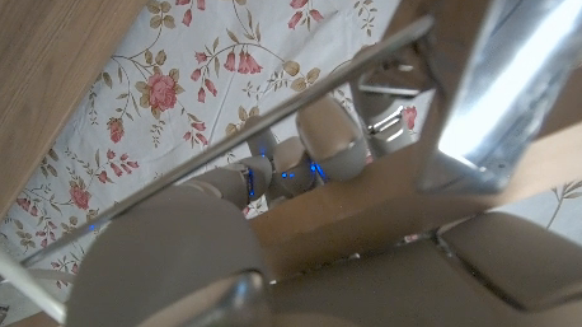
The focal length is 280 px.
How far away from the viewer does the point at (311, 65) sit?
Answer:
40.6cm
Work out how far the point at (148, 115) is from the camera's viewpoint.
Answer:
48.6cm
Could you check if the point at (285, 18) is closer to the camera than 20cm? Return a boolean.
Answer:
False
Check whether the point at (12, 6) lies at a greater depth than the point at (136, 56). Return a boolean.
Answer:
False
